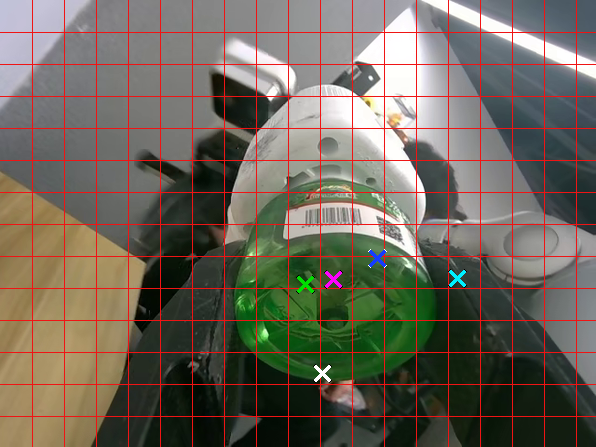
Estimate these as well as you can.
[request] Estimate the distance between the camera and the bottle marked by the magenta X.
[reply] 2.9 inches.
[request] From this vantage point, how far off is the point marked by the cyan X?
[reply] 2.8 inches.
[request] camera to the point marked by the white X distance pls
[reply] 3.4 inches.
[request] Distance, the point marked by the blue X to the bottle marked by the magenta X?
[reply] 0.4 inches.
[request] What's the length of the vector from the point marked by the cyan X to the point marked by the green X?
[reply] 1.2 inches.
